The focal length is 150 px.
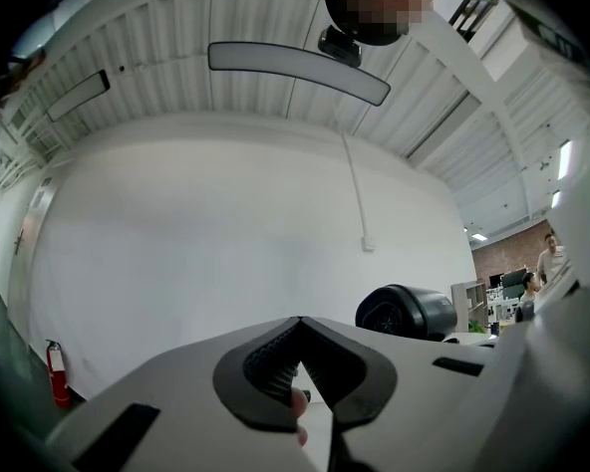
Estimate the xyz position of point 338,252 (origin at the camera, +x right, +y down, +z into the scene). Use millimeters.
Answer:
(246, 93, 827)

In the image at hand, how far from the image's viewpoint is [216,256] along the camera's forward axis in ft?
2.24

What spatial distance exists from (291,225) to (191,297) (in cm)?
61.6

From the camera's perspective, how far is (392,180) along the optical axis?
1224mm

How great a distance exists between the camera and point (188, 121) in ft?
3.26

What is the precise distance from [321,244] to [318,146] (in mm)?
861

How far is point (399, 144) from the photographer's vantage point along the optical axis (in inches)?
53.83

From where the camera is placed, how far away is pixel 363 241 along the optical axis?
0.88 m

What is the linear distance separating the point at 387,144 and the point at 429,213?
89.6 centimetres

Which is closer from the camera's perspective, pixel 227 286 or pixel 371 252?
pixel 227 286

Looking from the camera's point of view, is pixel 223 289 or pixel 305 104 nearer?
pixel 223 289

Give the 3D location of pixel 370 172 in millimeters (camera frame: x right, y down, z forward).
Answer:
(652, -561, 1177)

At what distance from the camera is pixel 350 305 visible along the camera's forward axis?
2.379ft

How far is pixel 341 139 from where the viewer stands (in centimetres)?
127.5

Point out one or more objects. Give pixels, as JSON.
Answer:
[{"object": "hair dryer", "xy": [405, 310]}]

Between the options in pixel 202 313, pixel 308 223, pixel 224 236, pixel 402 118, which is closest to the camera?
pixel 202 313

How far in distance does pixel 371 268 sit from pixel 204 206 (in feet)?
3.37

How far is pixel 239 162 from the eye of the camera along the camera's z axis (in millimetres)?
916
